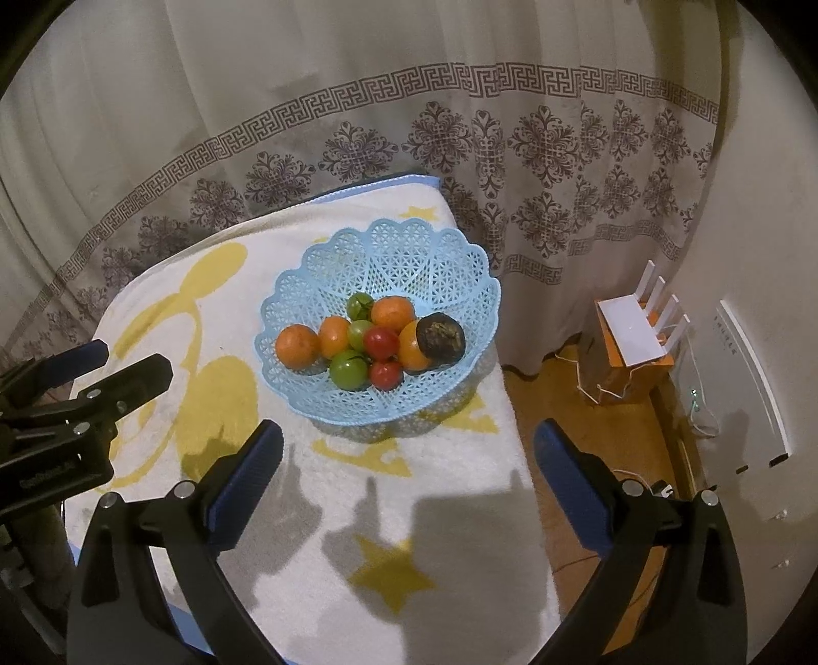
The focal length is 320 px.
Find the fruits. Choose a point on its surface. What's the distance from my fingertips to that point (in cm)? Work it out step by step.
Where the fingertips would meet: pixel (408, 422), depth ≈ 12.9 cm
Fruits: pixel (368, 343), depth ≈ 24.6 cm
Ahead = object depth - fingertip depth = 24.6 - 12.9 = 11.7 cm
Right of the fingertips ≈ -3.0 cm
Down from the fingertips ≈ -3.0 cm
Straight-line distance = √(ahead² + right² + down²) = √(11.7² + (-3.0)² + (-3.0)²) = 12.4 cm
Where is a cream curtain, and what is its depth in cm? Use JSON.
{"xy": [409, 128], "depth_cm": 44.7}
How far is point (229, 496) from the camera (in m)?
0.069
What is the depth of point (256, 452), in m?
0.090
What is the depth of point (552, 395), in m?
0.922
